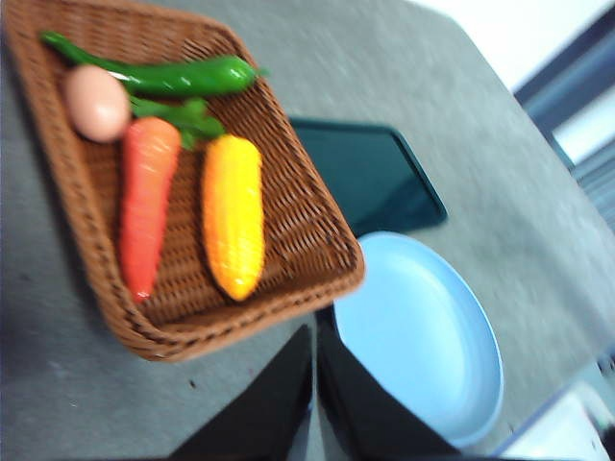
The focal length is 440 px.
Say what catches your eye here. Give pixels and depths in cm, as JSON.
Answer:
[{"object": "pinkish round fruit", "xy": [97, 104], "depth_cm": 31.3}, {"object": "carrot", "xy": [144, 211], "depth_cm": 29.5}, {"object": "brown wicker basket", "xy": [298, 240], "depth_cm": 37.1}, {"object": "orange-yellow corn", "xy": [233, 217], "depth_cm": 31.6}, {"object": "green chili pepper", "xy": [182, 77], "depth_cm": 37.9}]

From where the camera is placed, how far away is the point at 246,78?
39.6cm

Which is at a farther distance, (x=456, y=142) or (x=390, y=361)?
(x=456, y=142)

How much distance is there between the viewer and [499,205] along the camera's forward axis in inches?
27.04

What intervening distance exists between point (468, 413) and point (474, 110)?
0.62 m

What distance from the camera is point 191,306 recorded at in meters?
0.31

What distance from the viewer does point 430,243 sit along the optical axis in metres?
0.53

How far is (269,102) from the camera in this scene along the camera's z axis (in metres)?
0.40

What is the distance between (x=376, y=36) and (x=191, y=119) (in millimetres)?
533

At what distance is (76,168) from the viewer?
258 millimetres

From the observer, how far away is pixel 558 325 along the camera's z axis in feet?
1.93

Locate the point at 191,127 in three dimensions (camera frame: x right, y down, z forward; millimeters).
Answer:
(-104, -88, 369)

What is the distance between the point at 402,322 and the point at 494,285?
7.56 inches

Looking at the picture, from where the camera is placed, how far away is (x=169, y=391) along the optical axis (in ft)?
0.93

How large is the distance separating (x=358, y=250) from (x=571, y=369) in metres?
0.38

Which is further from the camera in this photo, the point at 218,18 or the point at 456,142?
the point at 456,142

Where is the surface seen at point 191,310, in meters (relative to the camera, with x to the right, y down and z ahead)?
(-0.086, 0.056, 0.307)

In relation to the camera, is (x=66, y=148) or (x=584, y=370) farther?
(x=584, y=370)
